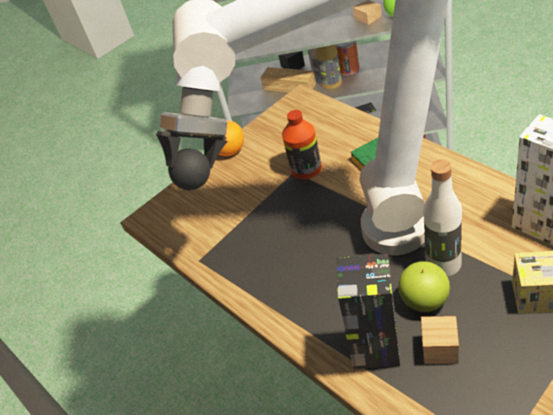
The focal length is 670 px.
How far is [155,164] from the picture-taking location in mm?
2678

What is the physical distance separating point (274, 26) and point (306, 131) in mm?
379

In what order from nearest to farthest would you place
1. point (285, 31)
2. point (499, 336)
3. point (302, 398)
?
point (285, 31), point (499, 336), point (302, 398)

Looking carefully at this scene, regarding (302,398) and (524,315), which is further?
(302,398)

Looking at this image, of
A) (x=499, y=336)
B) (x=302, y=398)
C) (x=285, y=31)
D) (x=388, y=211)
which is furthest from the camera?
(x=302, y=398)

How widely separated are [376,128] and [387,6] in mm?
641

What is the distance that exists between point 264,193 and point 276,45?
2.486ft

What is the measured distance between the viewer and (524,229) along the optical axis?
1.164 m

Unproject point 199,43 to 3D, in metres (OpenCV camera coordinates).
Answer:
(-0.112, -0.239, 0.972)

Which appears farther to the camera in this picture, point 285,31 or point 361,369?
point 361,369

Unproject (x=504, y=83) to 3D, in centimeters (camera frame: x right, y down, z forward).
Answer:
(88.9, -48.5, 260.3)

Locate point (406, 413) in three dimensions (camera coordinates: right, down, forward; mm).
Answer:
(193, 304, 985)

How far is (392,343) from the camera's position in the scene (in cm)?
99.2

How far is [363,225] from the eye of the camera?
120.7cm

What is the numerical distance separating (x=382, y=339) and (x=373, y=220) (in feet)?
0.735

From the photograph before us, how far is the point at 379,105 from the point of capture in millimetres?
2326

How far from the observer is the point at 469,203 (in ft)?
4.071

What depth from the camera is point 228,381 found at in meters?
1.927

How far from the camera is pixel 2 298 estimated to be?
2.330m

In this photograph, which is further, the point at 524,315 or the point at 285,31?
the point at 524,315

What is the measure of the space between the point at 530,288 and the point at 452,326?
132mm

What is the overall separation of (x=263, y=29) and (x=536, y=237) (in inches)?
23.50

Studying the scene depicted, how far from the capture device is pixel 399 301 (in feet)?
3.681
